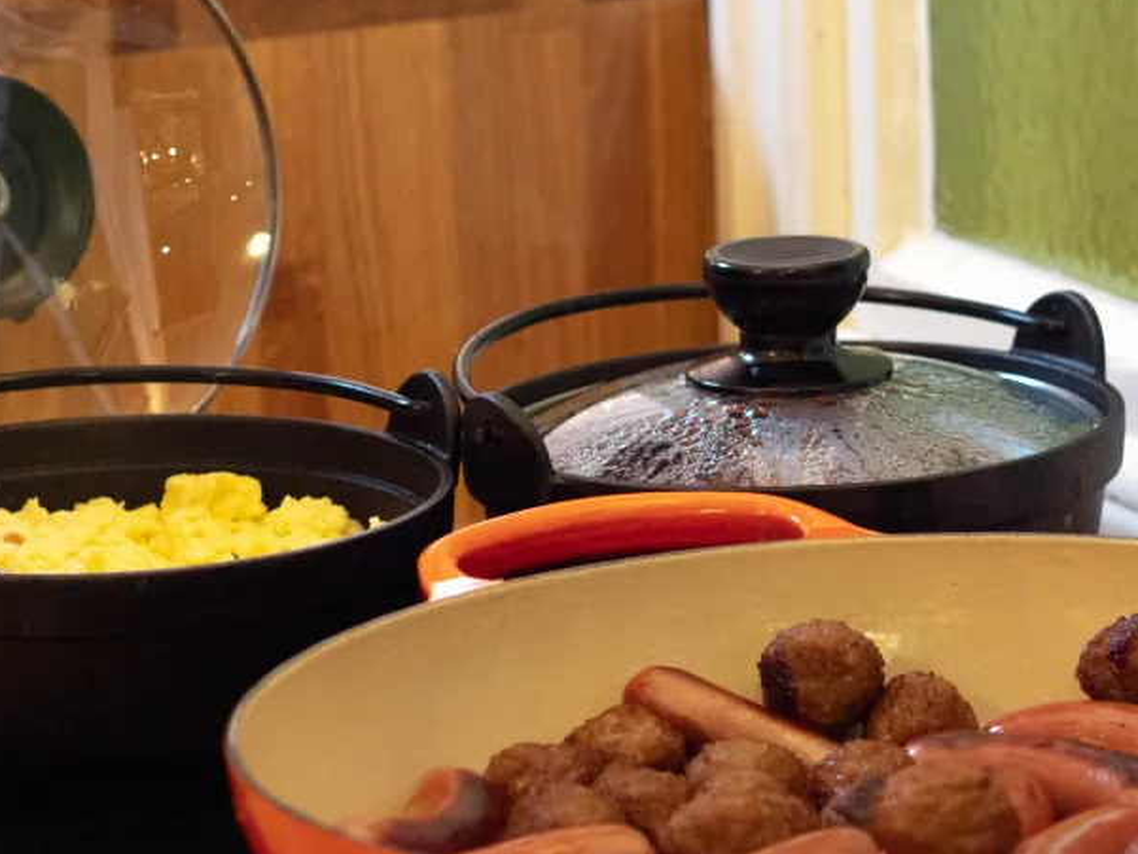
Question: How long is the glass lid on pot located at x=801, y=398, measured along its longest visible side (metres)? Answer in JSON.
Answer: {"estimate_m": 0.16}

